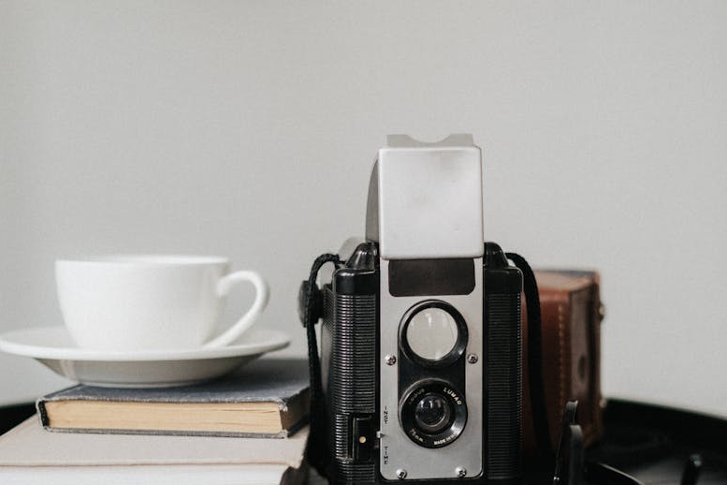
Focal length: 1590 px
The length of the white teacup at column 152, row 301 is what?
About 9.9cm.
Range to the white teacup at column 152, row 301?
About 74.8cm.
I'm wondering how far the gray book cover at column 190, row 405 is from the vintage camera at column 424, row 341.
About 11.4cm.
